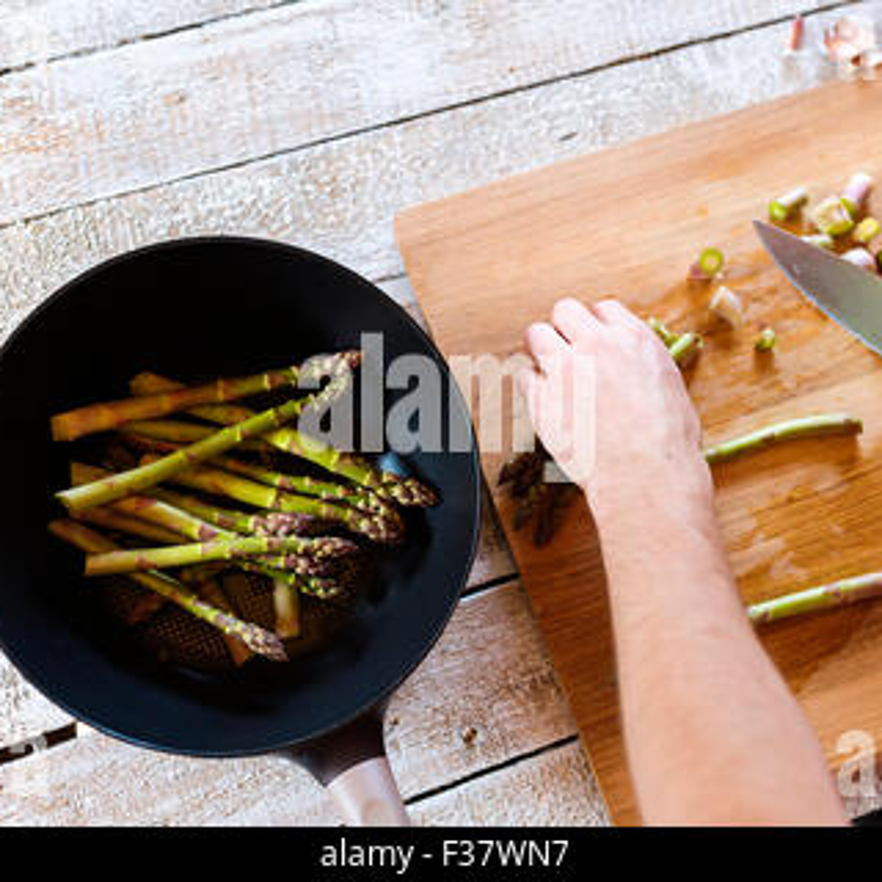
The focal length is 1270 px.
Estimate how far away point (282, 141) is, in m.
0.787
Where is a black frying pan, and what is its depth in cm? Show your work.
Pixel: (202, 343)
Opposite edges: (92, 271), (351, 817)
Apparent size = sqrt((351 - 92)^2 + (817 - 271)^2) = 604 px
Real size ≈ 31.8 cm
Distance = focal length * real size / apparent size = 1270 * 31.8 / 604 = 66.9 cm
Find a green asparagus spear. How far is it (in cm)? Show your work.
Pixel: (310, 450)
Opposite edges: (133, 378), (436, 503)
Apparent size = sqrt((436 - 133)^2 + (503 - 378)^2) = 328 px
Real size ≈ 17.9 cm
Distance = focal length * real size / apparent size = 1270 * 17.9 / 328 = 69.3 cm
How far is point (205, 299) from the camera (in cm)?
68.7
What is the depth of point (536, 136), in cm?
79.9
